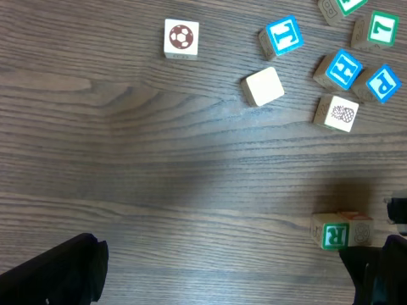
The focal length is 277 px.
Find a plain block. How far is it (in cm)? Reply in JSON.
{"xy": [263, 87], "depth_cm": 26.4}
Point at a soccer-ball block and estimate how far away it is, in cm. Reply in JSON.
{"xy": [182, 38], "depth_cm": 24.9}
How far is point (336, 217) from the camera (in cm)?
31.2
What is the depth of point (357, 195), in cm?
32.7
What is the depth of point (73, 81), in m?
0.27
